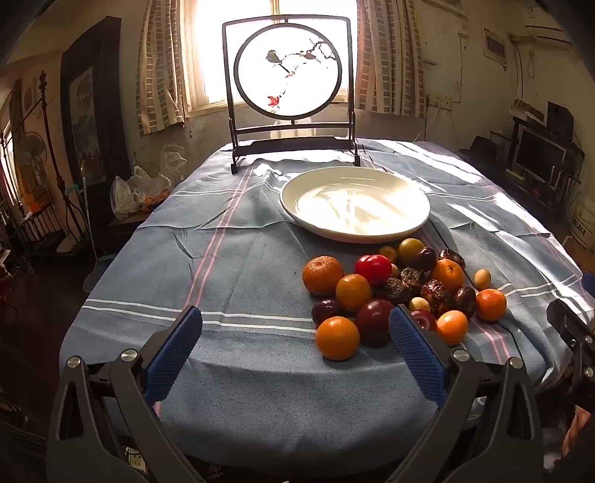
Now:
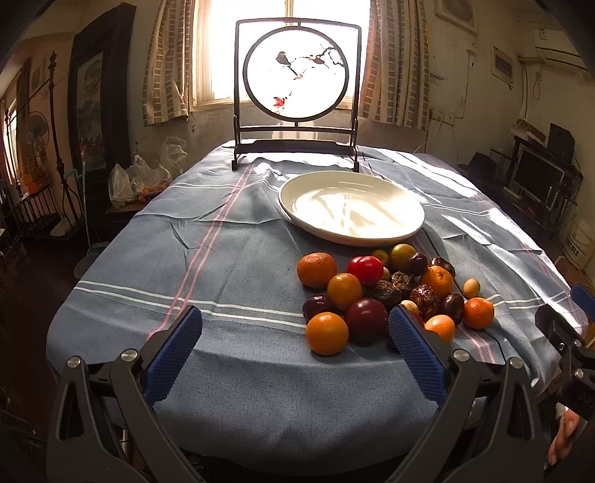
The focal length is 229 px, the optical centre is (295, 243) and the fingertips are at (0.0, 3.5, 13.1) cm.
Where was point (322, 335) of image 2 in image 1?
[332, 340]
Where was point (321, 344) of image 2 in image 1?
[332, 350]
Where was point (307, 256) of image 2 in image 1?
[313, 260]
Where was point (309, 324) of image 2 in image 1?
[318, 330]
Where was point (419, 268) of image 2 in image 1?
[428, 262]
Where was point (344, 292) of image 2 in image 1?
[352, 294]
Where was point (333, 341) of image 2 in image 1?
[343, 345]
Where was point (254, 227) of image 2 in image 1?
[258, 232]
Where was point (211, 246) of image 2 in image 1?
[216, 254]
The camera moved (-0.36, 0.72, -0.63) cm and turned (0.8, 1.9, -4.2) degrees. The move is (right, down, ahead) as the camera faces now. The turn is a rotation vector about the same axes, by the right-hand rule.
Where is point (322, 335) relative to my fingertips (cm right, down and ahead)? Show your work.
Match in image 1: (332, 340)
Lens distortion: too large to triangulate
Estimated depth ≈ 17.7 cm
Right of the camera ≈ 2.3 cm
Down from the camera ≈ 7.5 cm
From the fingertips = (right, down, depth) - fingertips = (2.3, 7.5, 17.7) - (0.0, 3.5, 13.1) = (2.3, 4.0, 4.6) cm
Is that point where the fingertips would close? no
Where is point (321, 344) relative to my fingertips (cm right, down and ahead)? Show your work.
Match in image 1: (332, 350)
Lens distortion: too large to triangulate
Estimated depth ≈ 17.6 cm
Right of the camera ≈ 2.2 cm
Down from the camera ≈ 8.4 cm
From the fingertips = (right, down, depth) - fingertips = (2.2, 8.4, 17.6) - (0.0, 3.5, 13.1) = (2.2, 4.9, 4.5) cm
Is that point where the fingertips would close? no
